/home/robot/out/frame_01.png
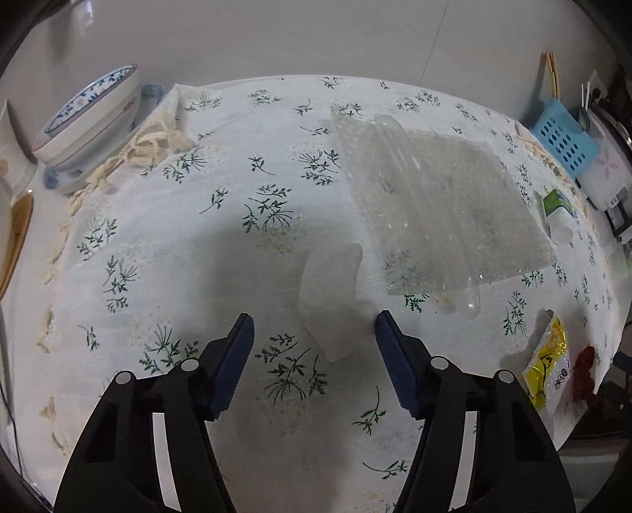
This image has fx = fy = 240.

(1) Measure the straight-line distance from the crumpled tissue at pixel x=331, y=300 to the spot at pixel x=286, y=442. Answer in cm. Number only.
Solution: 9.3
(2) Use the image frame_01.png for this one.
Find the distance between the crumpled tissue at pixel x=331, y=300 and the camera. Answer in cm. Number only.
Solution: 14.9
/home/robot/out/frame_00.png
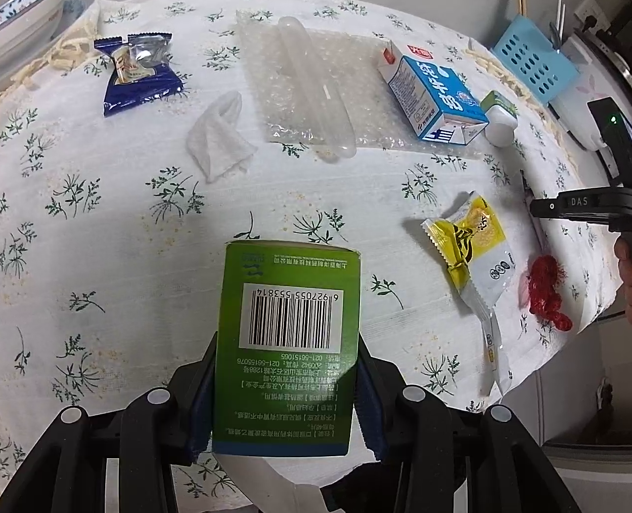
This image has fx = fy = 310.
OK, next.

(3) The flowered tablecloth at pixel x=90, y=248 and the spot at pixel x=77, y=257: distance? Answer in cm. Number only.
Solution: 1.1
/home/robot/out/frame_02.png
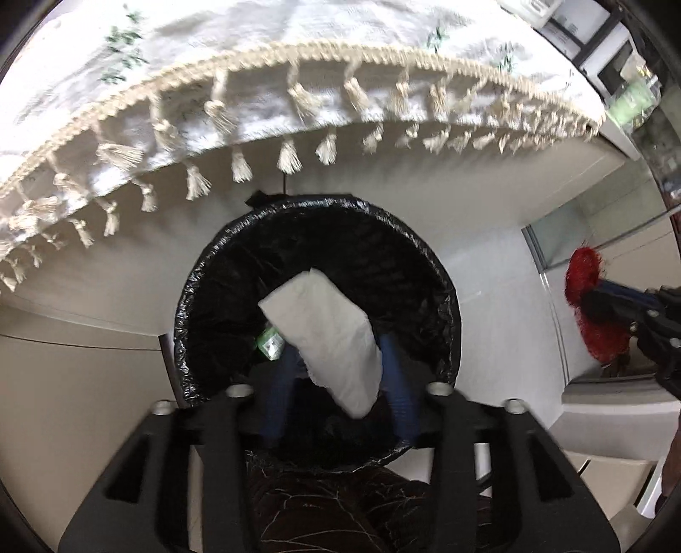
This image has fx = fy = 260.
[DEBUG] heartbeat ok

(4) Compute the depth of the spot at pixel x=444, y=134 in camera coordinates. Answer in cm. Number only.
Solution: 16.7
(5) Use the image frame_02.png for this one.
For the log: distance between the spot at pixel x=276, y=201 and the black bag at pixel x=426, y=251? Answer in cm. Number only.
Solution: 16.1
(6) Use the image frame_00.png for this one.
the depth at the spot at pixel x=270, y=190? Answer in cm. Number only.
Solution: 20.0
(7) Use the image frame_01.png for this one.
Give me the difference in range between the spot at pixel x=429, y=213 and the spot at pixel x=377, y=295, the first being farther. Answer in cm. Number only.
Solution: 3.1
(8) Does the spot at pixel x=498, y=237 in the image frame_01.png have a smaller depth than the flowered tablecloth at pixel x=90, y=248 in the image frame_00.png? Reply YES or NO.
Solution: NO.
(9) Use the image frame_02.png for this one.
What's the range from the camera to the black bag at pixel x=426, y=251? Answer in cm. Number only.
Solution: 26.2
